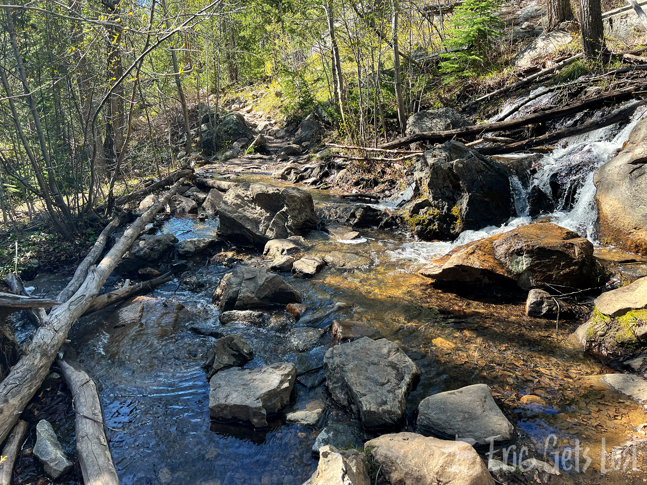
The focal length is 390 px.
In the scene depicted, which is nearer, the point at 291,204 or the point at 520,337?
the point at 520,337

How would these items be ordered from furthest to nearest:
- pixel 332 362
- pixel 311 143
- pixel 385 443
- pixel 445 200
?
pixel 311 143 > pixel 445 200 > pixel 332 362 > pixel 385 443

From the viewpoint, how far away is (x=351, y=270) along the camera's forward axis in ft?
21.5

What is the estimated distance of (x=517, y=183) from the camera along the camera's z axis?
310 inches

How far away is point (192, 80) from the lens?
70.4 feet

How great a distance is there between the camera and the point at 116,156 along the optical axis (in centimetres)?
1095

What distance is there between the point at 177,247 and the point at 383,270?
4022mm

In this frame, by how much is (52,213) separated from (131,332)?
13.9 feet

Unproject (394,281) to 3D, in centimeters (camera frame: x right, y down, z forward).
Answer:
(109, 60, 605)

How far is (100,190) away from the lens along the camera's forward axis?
968 cm

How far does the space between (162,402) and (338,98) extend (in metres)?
12.6

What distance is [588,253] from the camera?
16.8ft

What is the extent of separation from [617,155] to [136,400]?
26.3 feet

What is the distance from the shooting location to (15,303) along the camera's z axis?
13.4ft

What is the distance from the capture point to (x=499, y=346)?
4.29 meters

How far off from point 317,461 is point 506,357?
225cm

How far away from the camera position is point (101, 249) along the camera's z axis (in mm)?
7496

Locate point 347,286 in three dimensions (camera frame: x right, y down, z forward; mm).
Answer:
(362, 677, 5988)

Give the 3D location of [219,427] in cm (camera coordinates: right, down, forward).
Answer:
(-94, 168, 357)

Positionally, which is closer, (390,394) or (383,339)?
(390,394)

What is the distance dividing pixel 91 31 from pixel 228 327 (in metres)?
6.35

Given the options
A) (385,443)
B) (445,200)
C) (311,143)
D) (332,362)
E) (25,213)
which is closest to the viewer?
(385,443)

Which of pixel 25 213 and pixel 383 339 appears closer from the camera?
pixel 383 339
